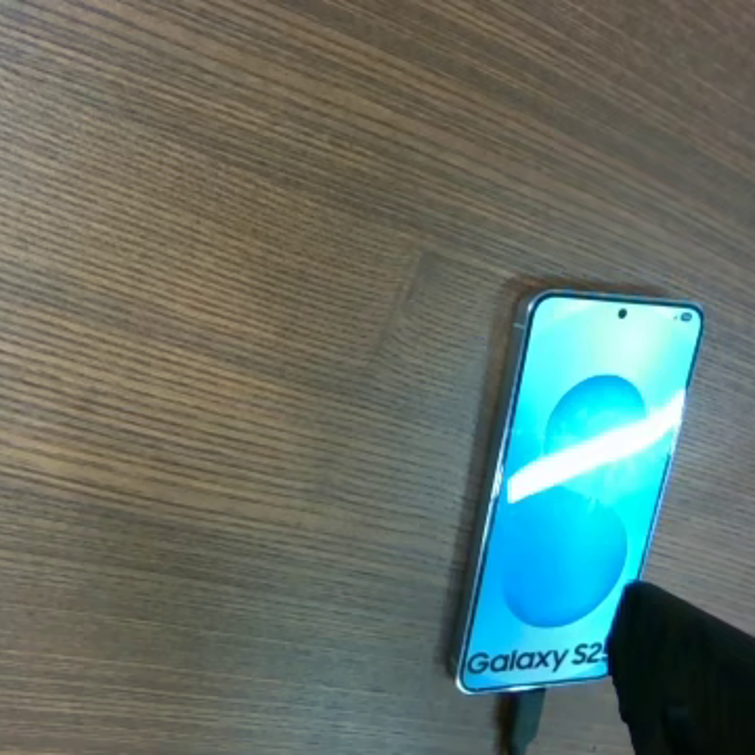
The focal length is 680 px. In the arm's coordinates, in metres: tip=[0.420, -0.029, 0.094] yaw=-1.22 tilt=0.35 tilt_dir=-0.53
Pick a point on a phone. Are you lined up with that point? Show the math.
Phone: pixel (609, 344)
Where the gripper would land: (182, 411)
Gap right in the image ≈ 0.139 m
Gap up in the image ≈ 0.015 m
Image right, in the arm's axes = (cos(yaw), sin(yaw)) = (cos(-1.22), sin(-1.22)) = (0.344, -0.939)
Image up, in the arm's axes = (-sin(yaw), cos(yaw)) = (0.939, 0.344)
Move = gap right × image right + gap up × image up = 0.139 × (0.344, -0.939) + 0.015 × (0.939, 0.344) = (0.062, -0.125) m
New position = tip + move = (0.420, -0.029) + (0.062, -0.125) = (0.482, -0.154) m
Length of the move = √(0.062² + (-0.125)²) = 0.140 m
Lined up (within 0.02 m)? 0.140 ≥ 0.02, so no
